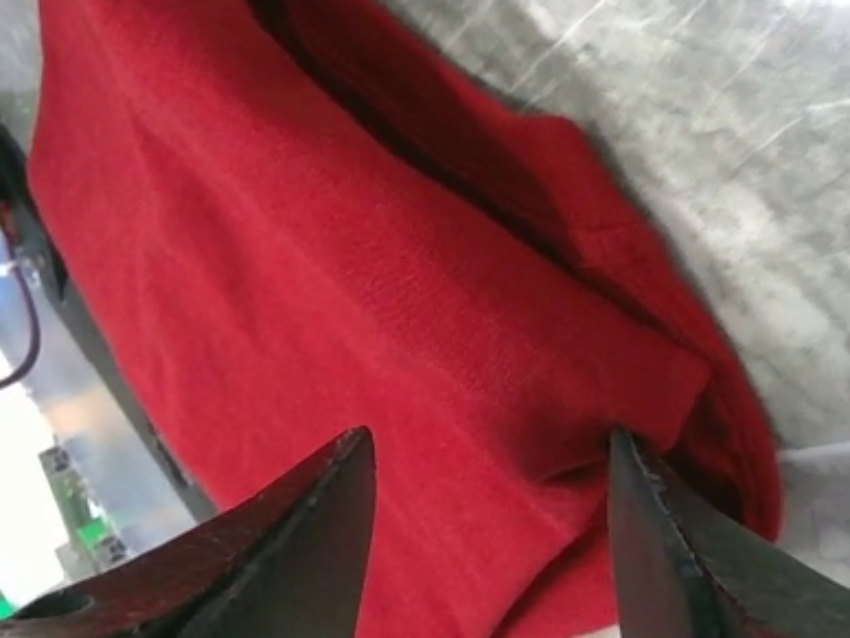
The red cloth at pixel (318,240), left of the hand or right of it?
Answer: Left, as far as I can tell.
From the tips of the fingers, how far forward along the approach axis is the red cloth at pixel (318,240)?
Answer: The red cloth at pixel (318,240) is 1.2 in ahead.
